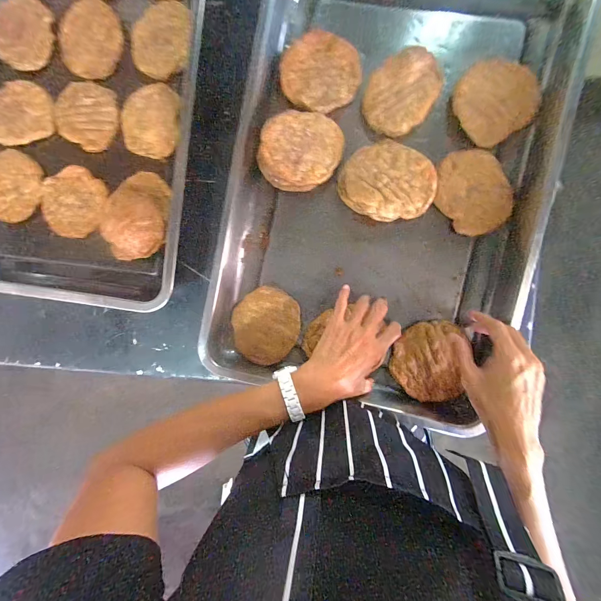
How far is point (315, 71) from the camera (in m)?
0.386
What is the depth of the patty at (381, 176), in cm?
38.9
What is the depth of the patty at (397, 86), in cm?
38.6
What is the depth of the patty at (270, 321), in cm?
42.0
